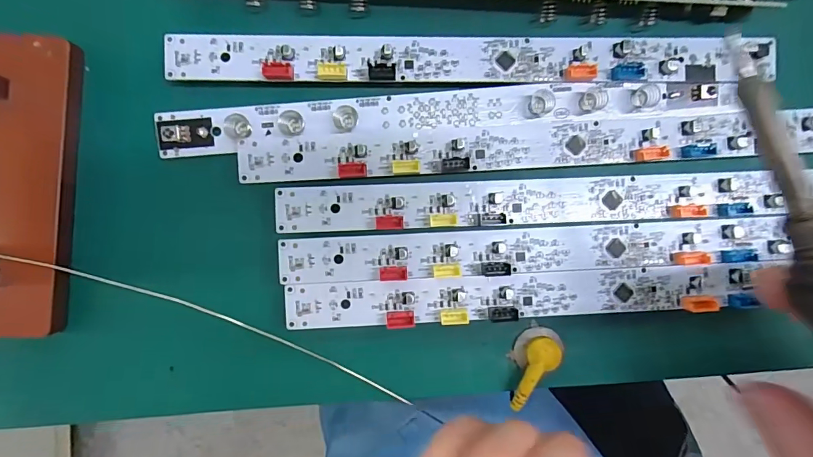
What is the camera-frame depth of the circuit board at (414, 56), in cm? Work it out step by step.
Edges: (162, 56), (728, 56)
Physical size parallel to the image plane ≈ 27.0 cm
Apparent size = 728 − 162 = 566 px
Focal length ≈ 430 px
Depth = focal length × physical size ÷ apparent size = 430 × 27.0 ÷ 566 = 20.5 cm
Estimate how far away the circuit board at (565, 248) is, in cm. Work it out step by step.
Edges: (277, 261), (786, 238)
Physical size parallel to the image plane ≈ 24.2 cm
Apparent size = √((786 − 277)² + (261 − 238)²) = 510 px
Depth = focal length × physical size ÷ apparent size = 430 × 24.2 ÷ 510 = 20.4 cm
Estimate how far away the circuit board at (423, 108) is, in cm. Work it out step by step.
Edges: (158, 137), (736, 89)
Physical size parallel to the image plane ≈ 27.8 cm
Apparent size = √((736 − 158)² + (137 − 89)²) = 580 px
Depth = focal length × physical size ÷ apparent size = 430 × 27.8 ÷ 580 = 20.6 cm
